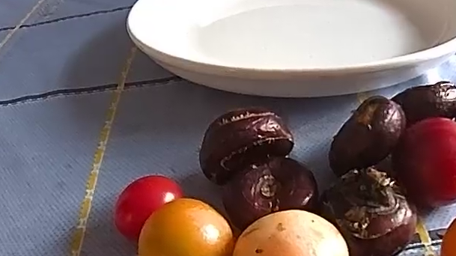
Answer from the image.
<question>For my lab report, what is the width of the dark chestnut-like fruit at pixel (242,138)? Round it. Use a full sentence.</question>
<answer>The width of the dark chestnut-like fruit at pixel (242,138) is 1 inch.</answer>
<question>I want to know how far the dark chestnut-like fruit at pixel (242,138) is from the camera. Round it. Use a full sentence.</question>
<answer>The picture puts the dark chestnut-like fruit at pixel (242,138) at a depth of 8 inches.</answer>
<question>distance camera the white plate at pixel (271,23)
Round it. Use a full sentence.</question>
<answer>The range from the camera to the white plate at pixel (271,23) is 14 inches.</answer>
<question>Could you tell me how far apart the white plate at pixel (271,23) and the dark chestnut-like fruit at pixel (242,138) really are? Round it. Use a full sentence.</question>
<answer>Between the white plate at pixel (271,23) and the dark chestnut-like fruit at pixel (242,138), the distance is 8 inches.</answer>
